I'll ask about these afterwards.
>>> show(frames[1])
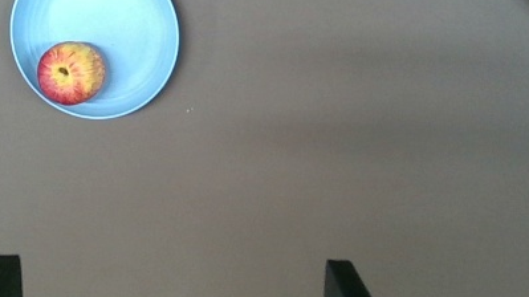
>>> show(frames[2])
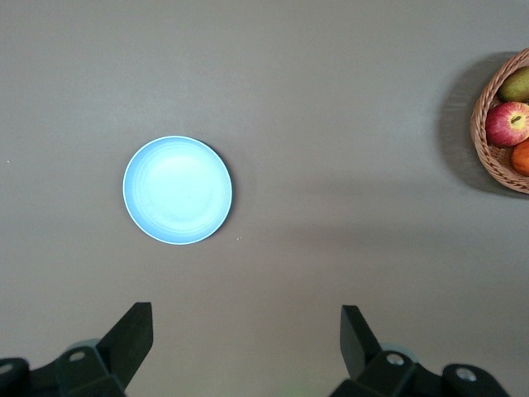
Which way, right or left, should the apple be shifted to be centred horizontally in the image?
left
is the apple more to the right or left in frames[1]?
left
